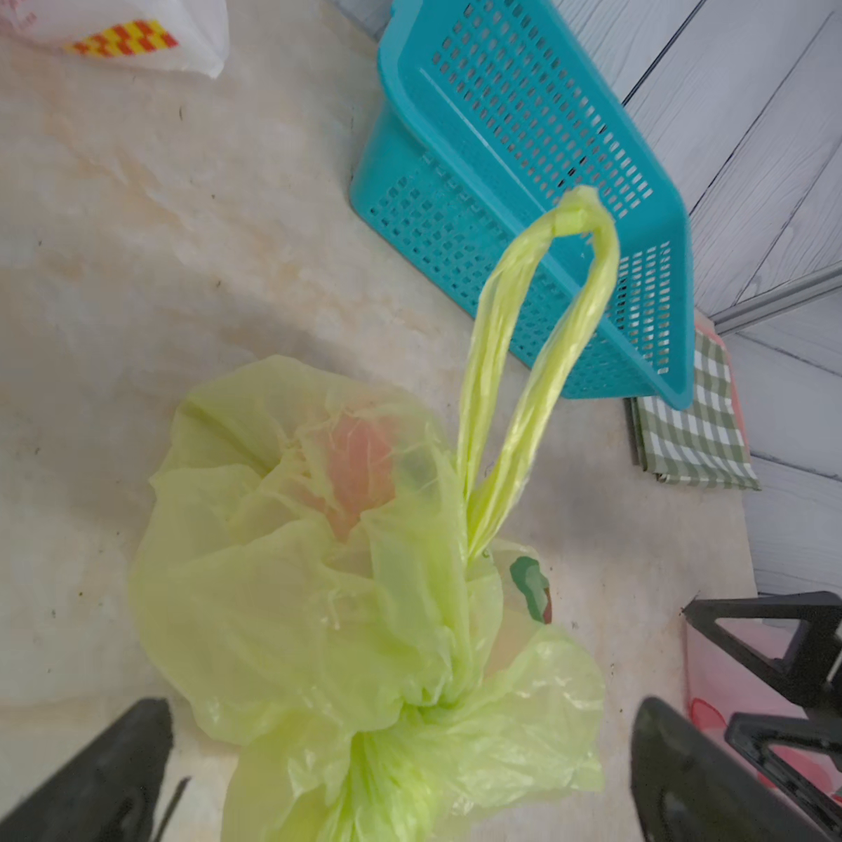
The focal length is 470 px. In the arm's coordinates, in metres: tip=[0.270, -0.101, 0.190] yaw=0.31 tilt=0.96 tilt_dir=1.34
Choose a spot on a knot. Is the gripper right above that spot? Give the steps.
Knot: at (432, 709)
Spot straight below the gripper: (170, 649)
Error right in the image ≈ 0.039 m
Error up in the image ≈ -0.008 m
Image right, in the arm's axes = (cos(yaw), sin(yaw)) = (cos(0.31), sin(0.31)) = (0.952, 0.305)
Image up, in the arm's axes = (-sin(yaw), cos(yaw)) = (-0.305, 0.952)
Move = error right · image right + error up · image up = 0.039 · (0.952, 0.305) + (-0.008) · (-0.305, 0.952) = (0.040, 0.004) m
New position = tip + move = (0.270, -0.101) + (0.040, 0.004) = (0.310, -0.097) m
Distance to move = √(0.040² + 0.004²) = 0.040 m
Lined up (within 0.02 m)? 0.040 ≥ 0.02, so no
